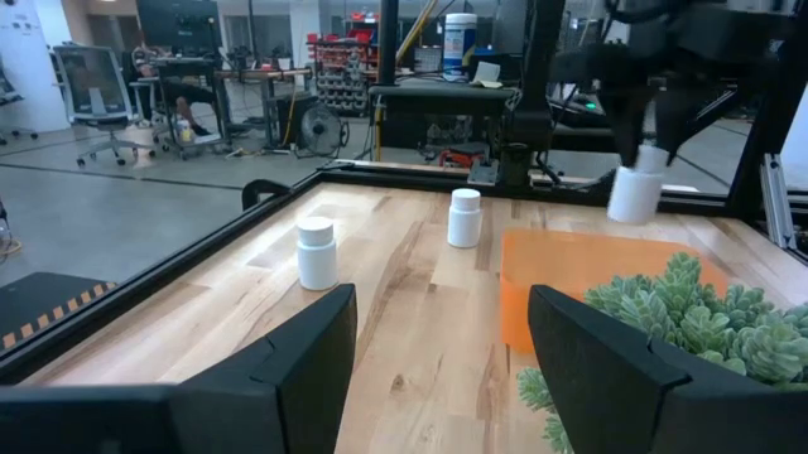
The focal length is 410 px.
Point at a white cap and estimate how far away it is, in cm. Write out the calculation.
Position in the image: (316, 227)
Opposite edges: (298, 232), (332, 232)
Size in the image = 332 - 298 = 34 px
Actual size ≈ 3.4 cm
Depth = focal length × actual size / size in the image = 410 × 3.4 / 34 = 41.0 cm
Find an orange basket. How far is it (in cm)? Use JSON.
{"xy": [564, 260], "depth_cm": 42.0}
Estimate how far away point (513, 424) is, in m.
0.268
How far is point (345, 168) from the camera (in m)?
0.796
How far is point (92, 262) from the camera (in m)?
1.954
